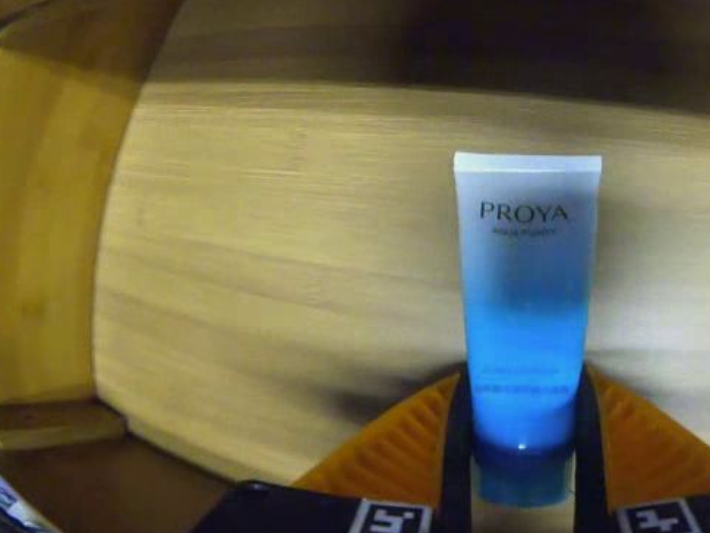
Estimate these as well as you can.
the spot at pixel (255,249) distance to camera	20.3 centimeters
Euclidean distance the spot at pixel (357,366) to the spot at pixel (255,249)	6.9 centimeters
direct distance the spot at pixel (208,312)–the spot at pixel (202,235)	3.9 centimeters
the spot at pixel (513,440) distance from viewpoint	12.2 centimeters
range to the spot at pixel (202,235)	21.5 centimeters
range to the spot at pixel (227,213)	20.9 centimeters
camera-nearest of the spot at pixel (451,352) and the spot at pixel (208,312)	The spot at pixel (451,352)
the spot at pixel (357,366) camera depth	18.0 centimeters
